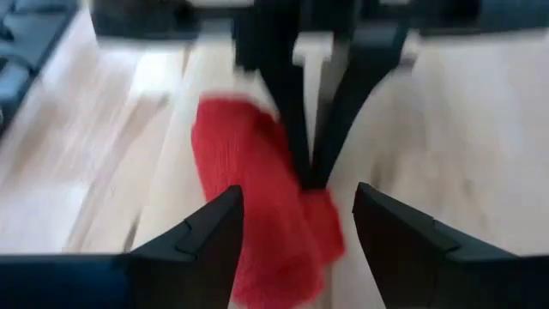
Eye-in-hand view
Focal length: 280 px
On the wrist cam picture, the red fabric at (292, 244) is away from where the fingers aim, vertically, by 2 centimetres down.
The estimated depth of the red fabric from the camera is 12 centimetres.
